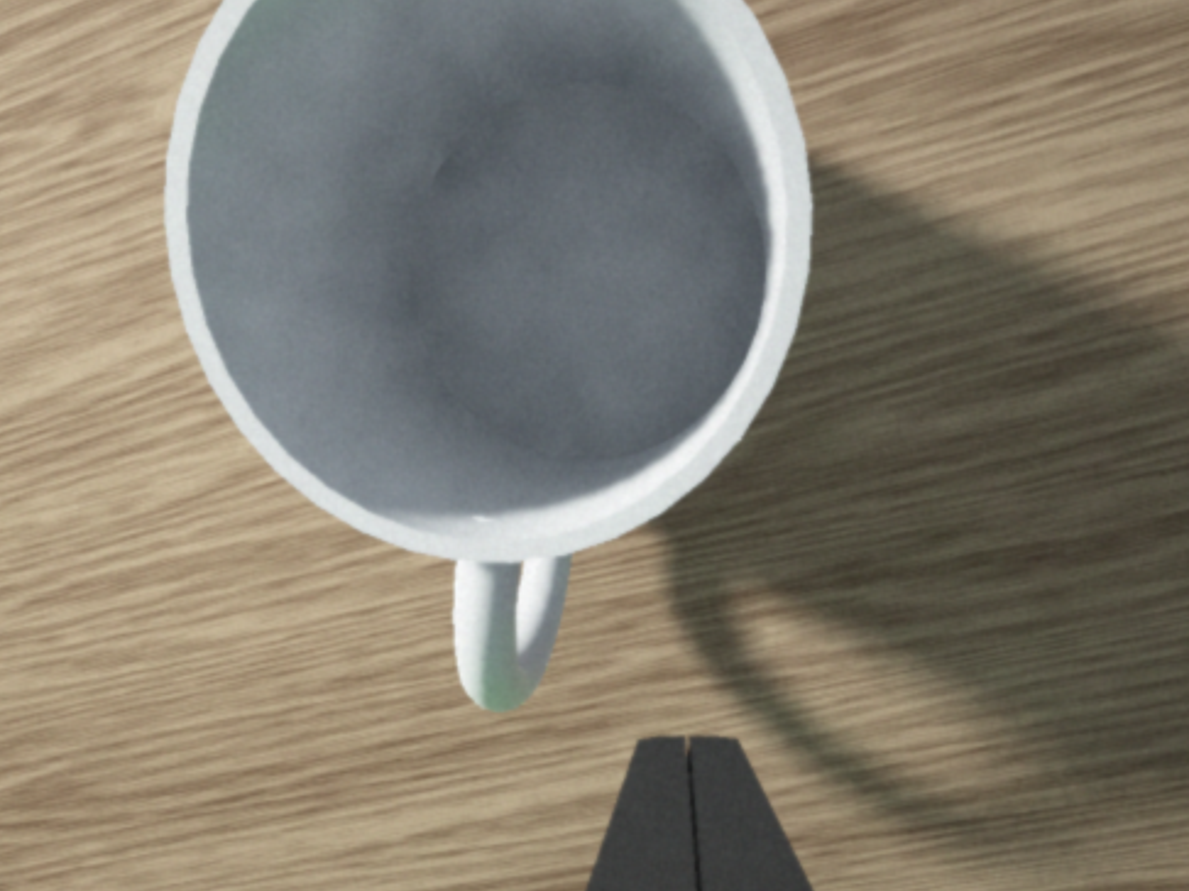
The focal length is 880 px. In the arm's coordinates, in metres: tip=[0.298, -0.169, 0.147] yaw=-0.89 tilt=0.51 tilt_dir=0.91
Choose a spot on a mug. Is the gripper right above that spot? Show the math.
Mug: pixel (490, 258)
Where the gripper would land: (704, 604)
Error right in the picture ≈ -0.048 m
Error up in the picture ≈ 0.079 m
Picture right, in the arm's axes = (cos(yaw), sin(yaw)) = (cos(-0.89), sin(-0.89)) = (0.629, -0.777)
Picture up, in the arm's axes = (-sin(yaw), cos(yaw)) = (0.777, 0.629)
Move = error right * picture right + error up * picture up = -0.048 * (0.629, -0.777) + 0.079 * (0.777, 0.629) = (0.031, 0.087) m
New position = tip + move = (0.298, -0.169) + (0.031, 0.087) = (0.329, -0.082) m
Length of the move = sqrt(0.031^2 + 0.087^2) = 0.092 m
Lined up (within 0.02 m)? 0.092 >= 0.02, so no
